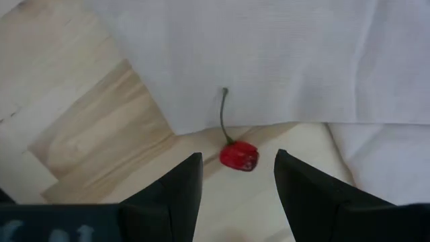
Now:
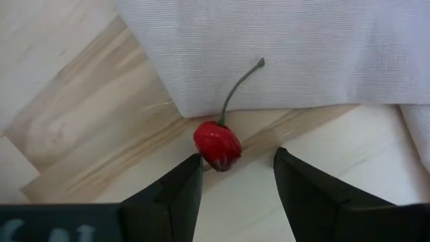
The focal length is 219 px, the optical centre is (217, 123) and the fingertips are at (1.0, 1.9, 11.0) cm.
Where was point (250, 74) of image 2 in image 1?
[224, 100]
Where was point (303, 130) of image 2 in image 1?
[263, 141]
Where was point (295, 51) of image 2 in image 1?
[254, 82]
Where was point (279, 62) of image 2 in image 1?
[244, 90]
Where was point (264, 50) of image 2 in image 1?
[233, 80]
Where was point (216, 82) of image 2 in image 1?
[199, 106]
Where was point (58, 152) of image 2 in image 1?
[73, 163]
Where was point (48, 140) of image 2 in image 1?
[65, 153]
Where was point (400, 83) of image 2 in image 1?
[331, 107]
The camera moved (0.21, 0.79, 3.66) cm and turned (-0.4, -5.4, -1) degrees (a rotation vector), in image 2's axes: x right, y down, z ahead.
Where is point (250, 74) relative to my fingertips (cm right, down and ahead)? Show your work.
Same point in image 1: (224, 100)
Lens distortion: small
Without the rotation = (224, 100) rotated by (0.4, 5.4, 1) degrees = (245, 99)
Shift in y = 99 - 74 = 25 px
Pixels from centre = 99 - 123 = -24 px
Depth = (focal length * move down - pixels from centre * move ahead) / shift = (219 * 0.79 - (-24) * 3.66) / 25 = (173.01 - (-87.84)) / 25 = 260.85 / 25 = 10.4 cm
Right of the camera = (x - centre x) * depth / focal length = (250 - 217) * 10.4 / 219 = 1.6 cm
Down from the camera = (y - centre y) * depth / focal length = (74 - 123) * 10.4 / 219 = -2.3 cm
Offset = (right, down, depth) - fingertips = (1.6, -2.3, 10.4) - (1.0, 1.9, 11.0) = (0.6, -4.2, -0.6) cm
Would the fingertips close on that exact spot? no
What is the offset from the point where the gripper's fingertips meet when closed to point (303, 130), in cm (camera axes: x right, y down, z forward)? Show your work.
Same point in image 1: (263, 141)
Lens distortion: small
Without the rotation = (263, 141) rotated by (0.4, 5.4, 1) degrees = (285, 141)
Shift in x = 285 - 303 = -18 px
Pixels from centre = 285 - 217 = 68 px
Depth = (focal length * move right - pixels from centre * move ahead) / shift = (219 * 0.21 - 68 * 3.66) / (-18) = (45.99 - 248.88) / (-18) = -202.89 / (-18) = 11.3 cm
Right of the camera = (x - centre x) * depth / focal length = (303 - 217) * 11.3 / 219 = 4.4 cm
Down from the camera = (y - centre y) * depth / focal length = (130 - 123) * 11.3 / 219 = 0.4 cm
Offset = (right, down, depth) - fingertips = (4.4, 0.4, 11.3) - (1.0, 1.9, 11.0) = (3.4, -1.5, 0.3) cm
Would the fingertips close on that exact spot? maybe
